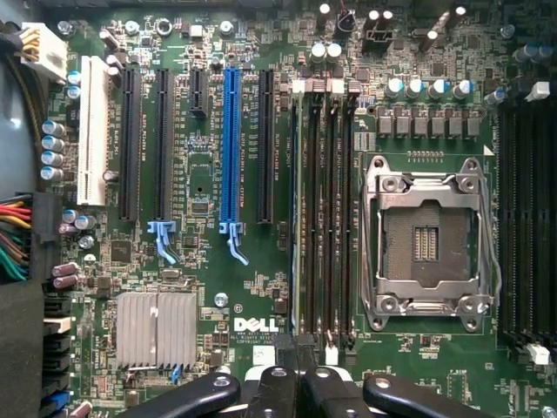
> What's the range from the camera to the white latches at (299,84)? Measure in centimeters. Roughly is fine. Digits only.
19
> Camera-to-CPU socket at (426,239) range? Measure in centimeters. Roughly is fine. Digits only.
20
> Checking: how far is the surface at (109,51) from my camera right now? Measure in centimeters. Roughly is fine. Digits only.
21
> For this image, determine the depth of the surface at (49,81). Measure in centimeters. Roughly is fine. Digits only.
21
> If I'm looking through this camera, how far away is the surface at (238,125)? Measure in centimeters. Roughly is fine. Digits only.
20
